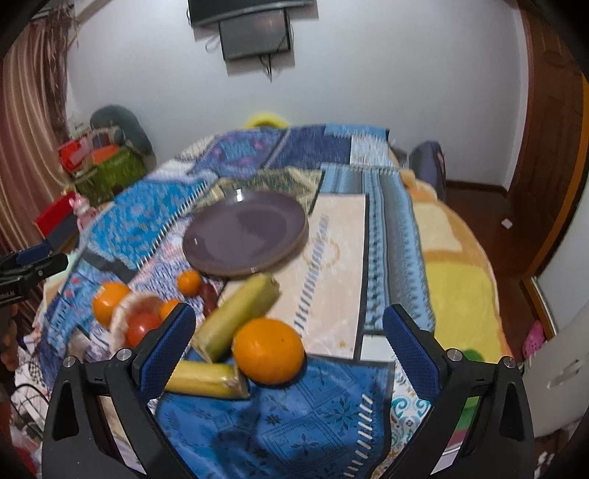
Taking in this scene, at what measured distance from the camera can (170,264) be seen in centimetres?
30.9

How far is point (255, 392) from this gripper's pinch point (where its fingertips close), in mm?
114

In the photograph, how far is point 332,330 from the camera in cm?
22.5

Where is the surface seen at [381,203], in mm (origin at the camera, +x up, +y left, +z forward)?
(71, -163, 367)

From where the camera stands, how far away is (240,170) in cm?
54.0

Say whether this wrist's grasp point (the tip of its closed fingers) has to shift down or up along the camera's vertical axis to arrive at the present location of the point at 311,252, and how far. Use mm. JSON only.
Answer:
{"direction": "up", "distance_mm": 25}

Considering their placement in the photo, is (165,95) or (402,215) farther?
(165,95)

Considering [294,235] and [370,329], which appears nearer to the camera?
[370,329]

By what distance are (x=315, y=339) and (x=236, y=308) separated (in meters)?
0.087

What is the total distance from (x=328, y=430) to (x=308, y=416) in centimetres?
2.2

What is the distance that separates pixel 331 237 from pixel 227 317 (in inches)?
7.49

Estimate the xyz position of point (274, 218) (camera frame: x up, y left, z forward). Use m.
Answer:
(0.041, 0.021, 0.360)

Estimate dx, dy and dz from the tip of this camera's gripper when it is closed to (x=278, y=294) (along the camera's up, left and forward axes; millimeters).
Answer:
(-22, 12, 135)

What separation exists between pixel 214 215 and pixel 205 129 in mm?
1271

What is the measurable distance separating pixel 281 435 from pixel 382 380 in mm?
107

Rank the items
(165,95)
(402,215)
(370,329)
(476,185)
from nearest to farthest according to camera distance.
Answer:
(370,329)
(402,215)
(165,95)
(476,185)

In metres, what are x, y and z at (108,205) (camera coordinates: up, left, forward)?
(0.097, 0.441, 0.429)

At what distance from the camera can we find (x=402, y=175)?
46.6cm

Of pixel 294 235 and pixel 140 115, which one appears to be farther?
pixel 140 115

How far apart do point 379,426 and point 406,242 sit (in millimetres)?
249

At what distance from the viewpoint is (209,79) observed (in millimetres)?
1099

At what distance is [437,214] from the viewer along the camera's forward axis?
33.8 centimetres

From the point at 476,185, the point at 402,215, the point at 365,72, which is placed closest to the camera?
the point at 402,215

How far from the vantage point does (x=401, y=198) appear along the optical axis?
0.372 m

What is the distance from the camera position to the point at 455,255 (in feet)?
0.903

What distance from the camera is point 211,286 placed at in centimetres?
26.8

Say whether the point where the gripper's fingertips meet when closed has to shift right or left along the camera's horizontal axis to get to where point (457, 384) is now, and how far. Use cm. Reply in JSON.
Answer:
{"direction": "right", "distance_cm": 5.2}
